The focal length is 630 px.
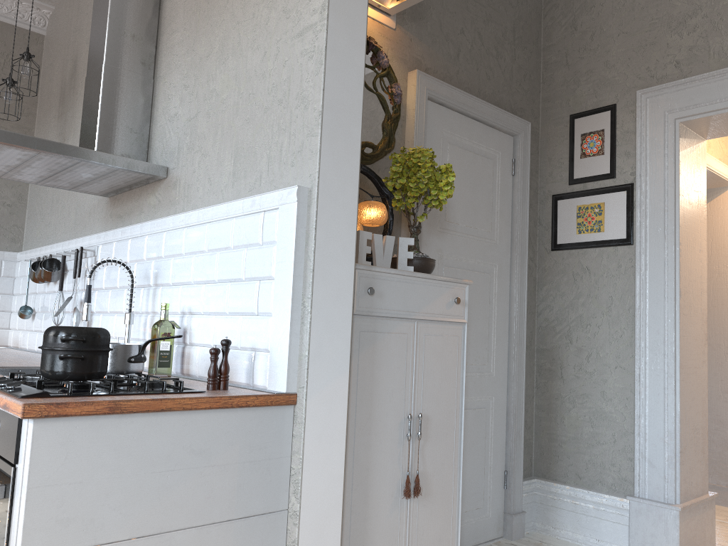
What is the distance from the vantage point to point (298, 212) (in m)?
2.02

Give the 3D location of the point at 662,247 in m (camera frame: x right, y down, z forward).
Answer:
(1.36, -0.13, 3.17)

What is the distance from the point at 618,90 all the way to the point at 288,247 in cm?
231

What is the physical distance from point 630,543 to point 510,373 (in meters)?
1.00

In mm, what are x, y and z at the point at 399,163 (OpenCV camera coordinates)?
(36, -453, 2600)

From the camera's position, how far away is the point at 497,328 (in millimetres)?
3384

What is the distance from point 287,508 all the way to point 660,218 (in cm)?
232

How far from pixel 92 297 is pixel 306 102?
72.5 inches

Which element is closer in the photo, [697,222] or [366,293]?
[366,293]

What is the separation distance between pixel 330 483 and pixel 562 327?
1.96m

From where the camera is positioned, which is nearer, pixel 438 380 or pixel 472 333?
pixel 438 380

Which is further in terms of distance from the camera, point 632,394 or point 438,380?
point 632,394

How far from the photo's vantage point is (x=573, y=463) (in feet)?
11.2

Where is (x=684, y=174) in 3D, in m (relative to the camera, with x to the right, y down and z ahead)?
(1.50, -0.50, 3.22)

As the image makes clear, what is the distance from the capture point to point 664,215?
3175 mm

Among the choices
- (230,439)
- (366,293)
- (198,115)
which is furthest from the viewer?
(198,115)

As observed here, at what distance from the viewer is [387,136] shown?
2867 mm

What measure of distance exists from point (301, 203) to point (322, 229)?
110 millimetres

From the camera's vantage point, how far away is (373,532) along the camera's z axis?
2.19 m

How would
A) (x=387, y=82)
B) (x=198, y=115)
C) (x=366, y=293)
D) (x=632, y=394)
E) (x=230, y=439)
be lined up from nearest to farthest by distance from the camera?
(x=230, y=439) → (x=366, y=293) → (x=198, y=115) → (x=387, y=82) → (x=632, y=394)

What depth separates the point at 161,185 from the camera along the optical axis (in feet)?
9.49

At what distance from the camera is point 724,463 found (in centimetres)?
429

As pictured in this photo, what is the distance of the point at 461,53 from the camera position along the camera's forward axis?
329 centimetres
